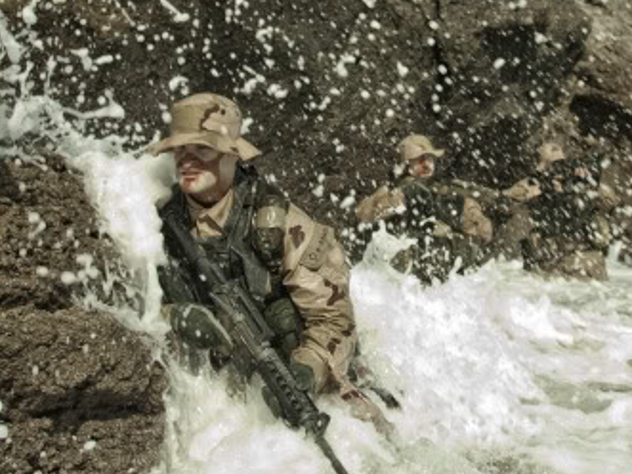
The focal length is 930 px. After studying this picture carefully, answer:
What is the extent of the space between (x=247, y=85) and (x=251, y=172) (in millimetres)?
2747

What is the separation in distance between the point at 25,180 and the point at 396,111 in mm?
5360

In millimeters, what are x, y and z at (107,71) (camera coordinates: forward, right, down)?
(5338, -1164, -942)

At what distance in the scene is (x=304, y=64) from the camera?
24.2ft

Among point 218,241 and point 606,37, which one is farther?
point 606,37

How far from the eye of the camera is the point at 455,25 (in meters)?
9.93

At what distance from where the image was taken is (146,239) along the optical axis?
3984mm

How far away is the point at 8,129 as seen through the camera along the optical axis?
12.2 ft

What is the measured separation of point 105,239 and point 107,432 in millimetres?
783

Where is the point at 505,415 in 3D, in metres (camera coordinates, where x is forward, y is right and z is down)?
(5.00, 1.03, 0.96)

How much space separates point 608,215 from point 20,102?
34.0 feet

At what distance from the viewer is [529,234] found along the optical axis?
10.7 m

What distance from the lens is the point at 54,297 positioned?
3.58 m

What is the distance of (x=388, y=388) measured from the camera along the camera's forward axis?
190 inches

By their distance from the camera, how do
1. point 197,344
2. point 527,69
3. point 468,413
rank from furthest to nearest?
point 527,69
point 468,413
point 197,344

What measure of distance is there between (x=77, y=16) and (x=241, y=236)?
191 centimetres

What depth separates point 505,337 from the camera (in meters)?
6.77

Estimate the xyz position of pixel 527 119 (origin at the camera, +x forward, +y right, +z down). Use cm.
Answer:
(1106, 259, -143)

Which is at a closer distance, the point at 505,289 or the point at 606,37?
the point at 505,289

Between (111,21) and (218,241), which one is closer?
(218,241)

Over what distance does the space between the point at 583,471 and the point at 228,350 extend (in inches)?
67.1

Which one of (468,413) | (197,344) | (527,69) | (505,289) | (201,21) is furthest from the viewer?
(527,69)

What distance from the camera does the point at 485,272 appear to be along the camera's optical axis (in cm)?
934
